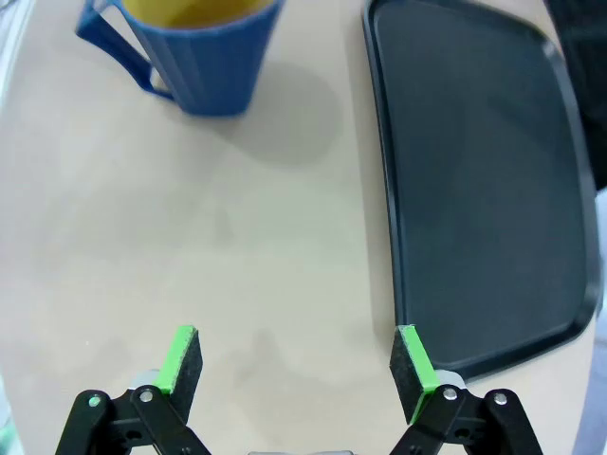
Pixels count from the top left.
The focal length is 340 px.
i need the depth for the handle at 102,45
(in cm) A rough figure will do. Return JSON.
=> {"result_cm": 15}
what depth is the surface at 505,359 at
(in cm) A rough figure will do. Return JSON.
=> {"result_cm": 25}
Depth estimate for the surface at 535,300, please. (in cm) A rough figure will do. Return JSON.
=> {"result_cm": 27}
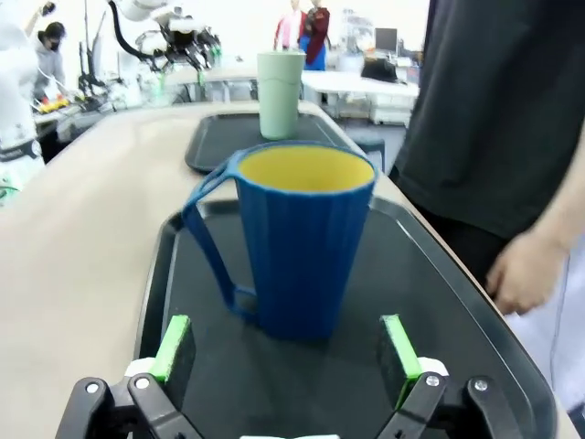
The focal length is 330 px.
i need the depth for the green tumbler at 279,80
(in cm) A rough figure will do. Return JSON.
=> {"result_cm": 53}
what depth is the blue cup at 302,237 at
(in cm) A rough figure will do. Return JSON.
=> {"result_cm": 16}
Depth estimate for the surface at 345,63, please. (in cm) A rough figure will do. Return JSON.
=> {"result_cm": 369}
